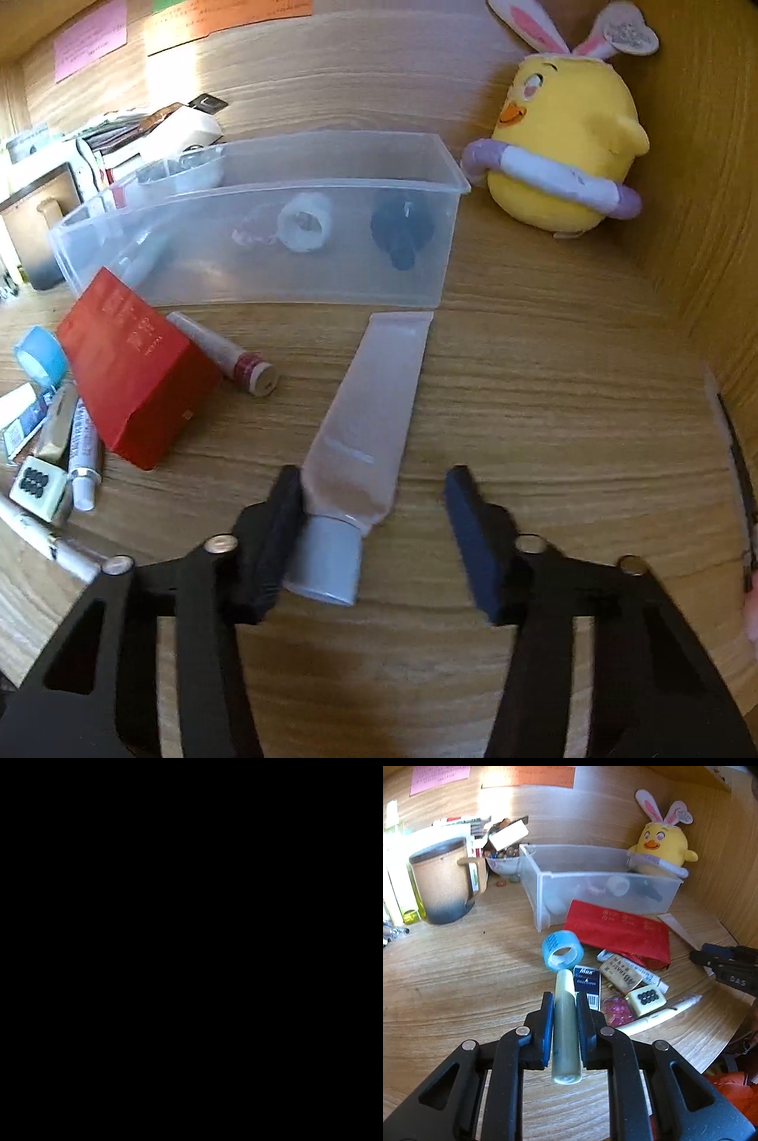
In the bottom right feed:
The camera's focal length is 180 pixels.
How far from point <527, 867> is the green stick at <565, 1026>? About 210 mm
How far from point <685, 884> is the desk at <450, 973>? About 578 mm
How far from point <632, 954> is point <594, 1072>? About 123 mm
